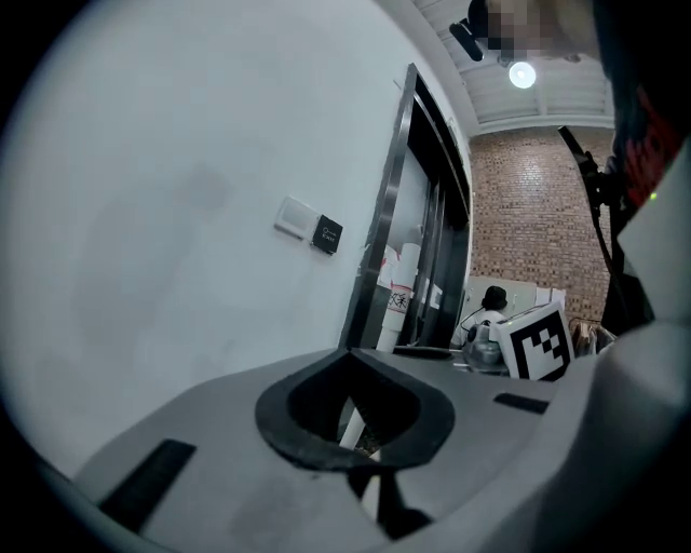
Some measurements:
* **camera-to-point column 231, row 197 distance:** 28.4 cm
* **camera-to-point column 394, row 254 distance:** 112.1 cm
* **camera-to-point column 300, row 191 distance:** 39.5 cm
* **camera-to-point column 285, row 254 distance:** 39.1 cm
